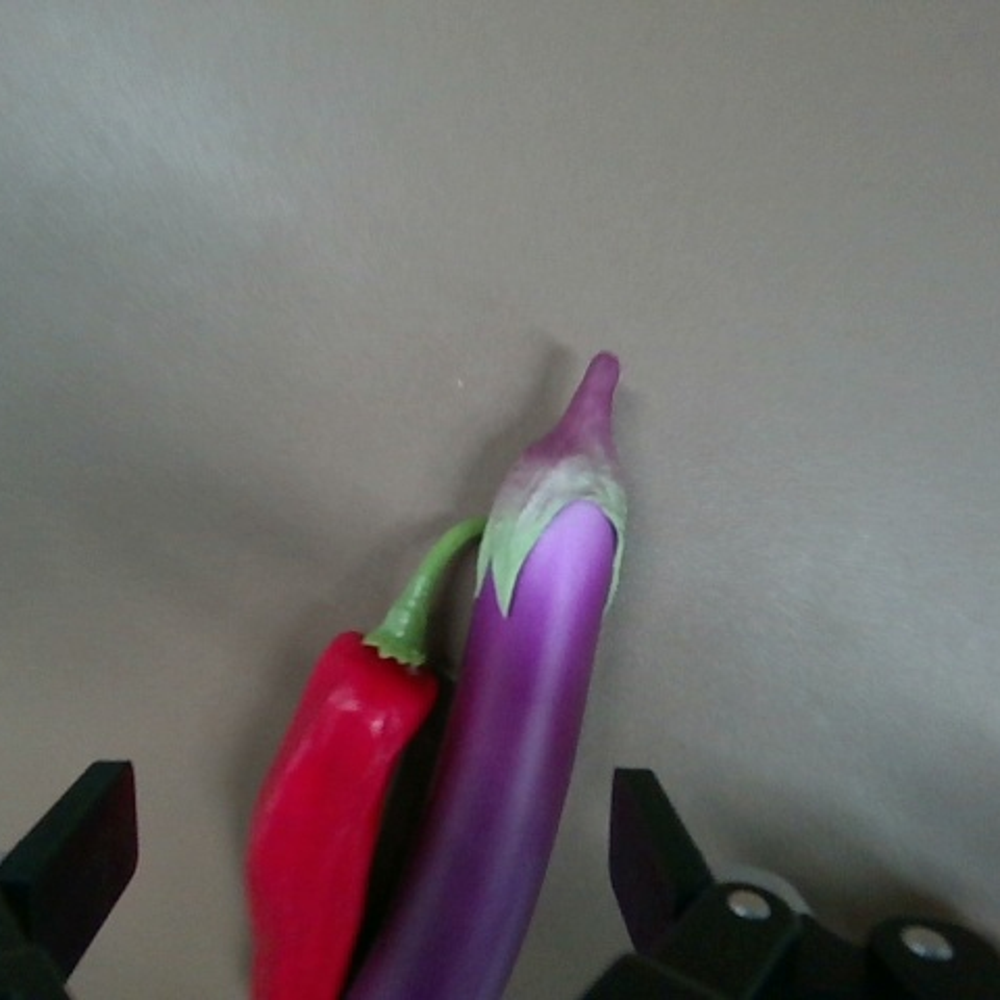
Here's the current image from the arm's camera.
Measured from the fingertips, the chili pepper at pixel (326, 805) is 5cm away.
